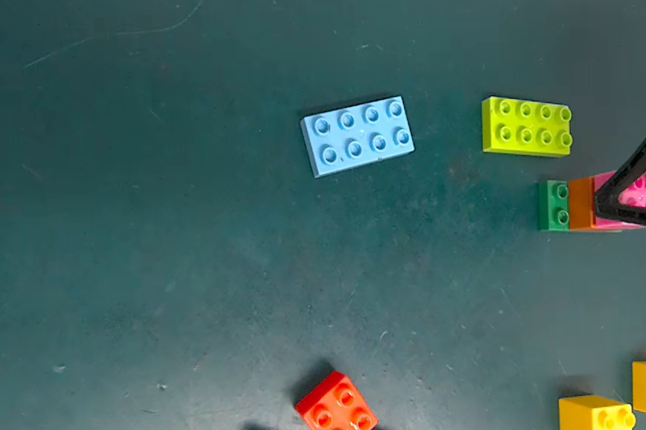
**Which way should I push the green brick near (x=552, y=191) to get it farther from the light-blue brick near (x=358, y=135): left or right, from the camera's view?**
right

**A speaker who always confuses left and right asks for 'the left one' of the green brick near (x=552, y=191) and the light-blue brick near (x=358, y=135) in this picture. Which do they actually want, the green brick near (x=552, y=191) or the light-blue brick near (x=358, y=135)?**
the green brick

